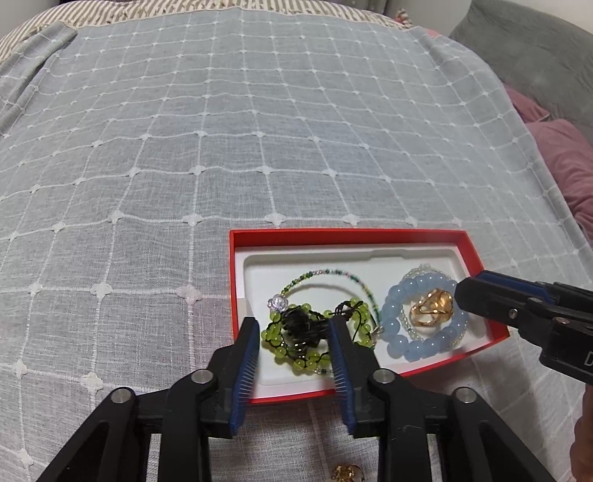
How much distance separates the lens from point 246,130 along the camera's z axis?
0.998 feet

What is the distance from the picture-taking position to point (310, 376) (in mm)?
122

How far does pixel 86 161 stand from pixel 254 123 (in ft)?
0.712

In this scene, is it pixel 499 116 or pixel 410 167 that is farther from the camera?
pixel 499 116

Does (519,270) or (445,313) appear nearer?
(445,313)

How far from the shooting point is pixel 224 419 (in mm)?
61

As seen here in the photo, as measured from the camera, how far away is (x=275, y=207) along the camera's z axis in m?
0.234

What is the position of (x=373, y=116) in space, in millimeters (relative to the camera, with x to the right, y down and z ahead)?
(131, -226, 411)

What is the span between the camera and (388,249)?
169mm

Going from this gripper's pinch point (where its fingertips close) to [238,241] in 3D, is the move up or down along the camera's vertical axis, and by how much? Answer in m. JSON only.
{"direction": "up", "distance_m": 0.038}

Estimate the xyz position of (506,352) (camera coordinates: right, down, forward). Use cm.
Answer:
(19.6, 9.7, 18.0)

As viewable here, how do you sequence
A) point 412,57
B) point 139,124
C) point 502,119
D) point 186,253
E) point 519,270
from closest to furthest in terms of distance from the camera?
point 186,253 < point 519,270 < point 139,124 < point 502,119 < point 412,57

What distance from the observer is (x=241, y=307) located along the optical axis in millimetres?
132

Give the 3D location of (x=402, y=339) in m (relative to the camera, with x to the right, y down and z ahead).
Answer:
(0.062, 0.054, 0.144)

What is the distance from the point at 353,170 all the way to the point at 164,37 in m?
0.587

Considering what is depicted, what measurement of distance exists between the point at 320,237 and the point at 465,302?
9.2 centimetres

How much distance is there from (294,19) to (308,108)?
384 millimetres

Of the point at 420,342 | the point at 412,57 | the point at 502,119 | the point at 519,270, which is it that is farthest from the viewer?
the point at 412,57

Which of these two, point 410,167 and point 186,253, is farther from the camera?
point 410,167

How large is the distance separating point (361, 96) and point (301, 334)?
47.5 centimetres

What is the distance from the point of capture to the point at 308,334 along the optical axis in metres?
0.126

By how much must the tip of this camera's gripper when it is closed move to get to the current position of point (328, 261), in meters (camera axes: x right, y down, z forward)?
(0.019, -0.027, 0.028)

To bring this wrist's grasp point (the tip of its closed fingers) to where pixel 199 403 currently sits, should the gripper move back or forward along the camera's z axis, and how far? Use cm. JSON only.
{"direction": "back", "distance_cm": 6.6}

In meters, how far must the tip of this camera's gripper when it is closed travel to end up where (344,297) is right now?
0.034

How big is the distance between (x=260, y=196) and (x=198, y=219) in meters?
0.061

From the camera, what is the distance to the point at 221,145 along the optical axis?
27.6cm

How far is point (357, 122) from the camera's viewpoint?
0.382 metres
